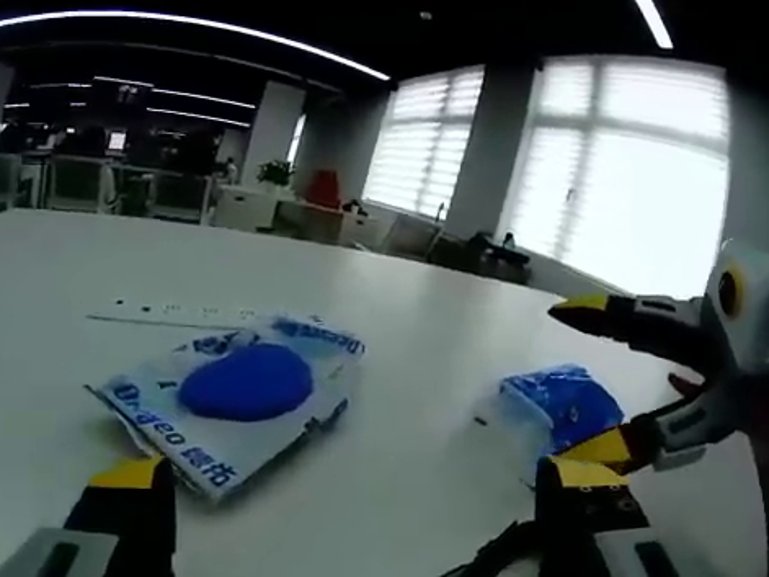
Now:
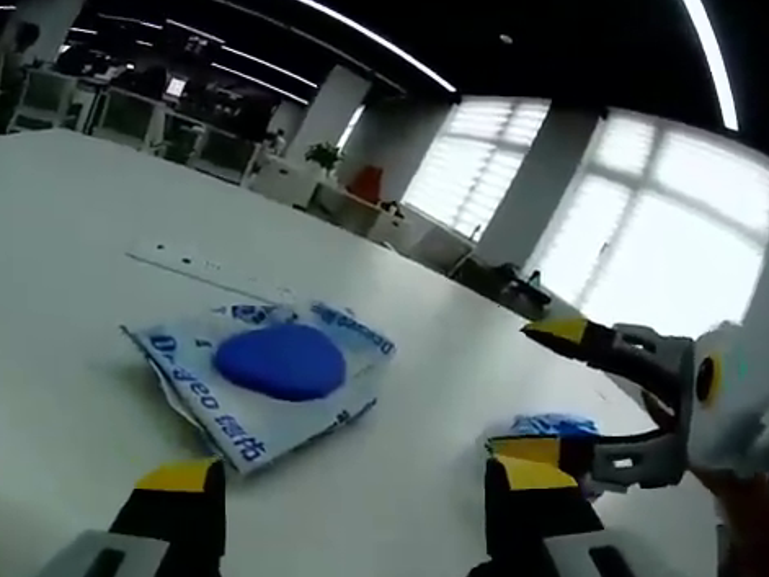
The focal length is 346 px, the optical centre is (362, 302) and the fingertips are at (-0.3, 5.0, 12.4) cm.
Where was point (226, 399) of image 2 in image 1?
[192, 432]
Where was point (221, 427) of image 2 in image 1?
[188, 460]
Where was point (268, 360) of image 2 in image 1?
[233, 386]
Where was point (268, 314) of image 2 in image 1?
[230, 342]
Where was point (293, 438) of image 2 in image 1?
[263, 456]
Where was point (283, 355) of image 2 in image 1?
[247, 377]
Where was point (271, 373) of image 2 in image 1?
[237, 397]
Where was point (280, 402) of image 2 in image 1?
[247, 424]
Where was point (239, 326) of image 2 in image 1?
[201, 359]
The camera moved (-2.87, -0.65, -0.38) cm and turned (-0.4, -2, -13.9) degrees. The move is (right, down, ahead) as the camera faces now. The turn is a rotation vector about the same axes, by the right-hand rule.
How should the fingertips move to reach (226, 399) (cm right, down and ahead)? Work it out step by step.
In image 1: (192, 432)
Lens distortion: too large to triangulate
Depth ≈ 17.5 cm
Right of the camera ≈ -7.5 cm
Down from the camera ≈ 5.3 cm
From the fingertips = (right, down, depth) - fingertips = (-7.5, 5.3, 17.5) - (-0.3, 5.0, 12.4) = (-7.2, 0.3, 5.1) cm
If I closed now, would that point be between the fingertips? no
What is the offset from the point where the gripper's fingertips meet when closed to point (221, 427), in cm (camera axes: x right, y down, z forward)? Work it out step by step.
In image 1: (188, 460)
Lens distortion: too large to triangulate
Depth ≈ 15.5 cm
Right of the camera ≈ -7.0 cm
Down from the camera ≈ 6.2 cm
From the fingertips = (right, down, depth) - fingertips = (-7.0, 6.2, 15.5) - (-0.3, 5.0, 12.4) = (-6.7, 1.2, 3.1) cm
If I closed now, would that point be between the fingertips? no
